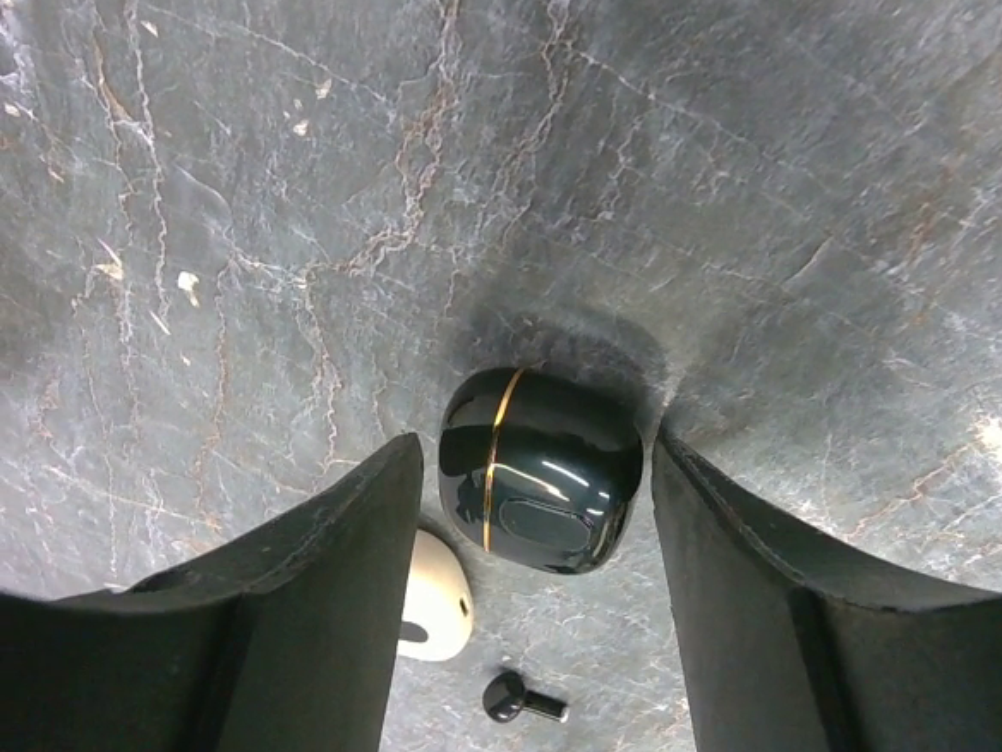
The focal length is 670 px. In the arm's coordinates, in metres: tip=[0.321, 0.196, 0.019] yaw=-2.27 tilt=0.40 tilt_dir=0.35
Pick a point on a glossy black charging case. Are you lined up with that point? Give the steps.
Glossy black charging case: pixel (539, 455)
Where the gripper would land: (537, 448)
Error right in the image ≈ 0.005 m
Error up in the image ≈ 0.012 m
Image right, in the arm's axes = (cos(yaw), sin(yaw)) = (cos(-2.27), sin(-2.27)) = (-0.644, -0.765)
Image up, in the arm's axes = (-sin(yaw), cos(yaw)) = (0.765, -0.644)
Move = error right × image right + error up × image up = 0.005 × (-0.644, -0.765) + 0.012 × (0.765, -0.644) = (0.006, -0.012) m
Target = tip + move = (0.321, 0.196) + (0.006, -0.012) = (0.327, 0.184) m
Distance to move = √(0.006² + (-0.012)²) = 0.013 m
Lined up (within 0.02 m)? 0.013 < 0.02, so yes
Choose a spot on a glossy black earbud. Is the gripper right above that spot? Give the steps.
Glossy black earbud: pixel (505, 696)
Where the gripper would land: (537, 448)
Error right in the image ≈ -0.016 m
Error up in the image ≈ -0.139 m
Image right, in the arm's axes = (cos(yaw), sin(yaw)) = (cos(-2.27), sin(-2.27)) = (-0.644, -0.765)
Image up, in the arm's axes = (-sin(yaw), cos(yaw)) = (0.765, -0.644)
Move = error right × image right + error up × image up = -0.016 × (-0.644, -0.765) + (-0.139) × (0.765, -0.644) = (-0.096, 0.102) m
Target = tip + move = (0.321, 0.196) + (-0.096, 0.102) = (0.225, 0.298) m
Distance to move = √((-0.096)² + 0.102²) = 0.140 m
Lined up (within 0.02 m)? 0.140 ≥ 0.02, so no
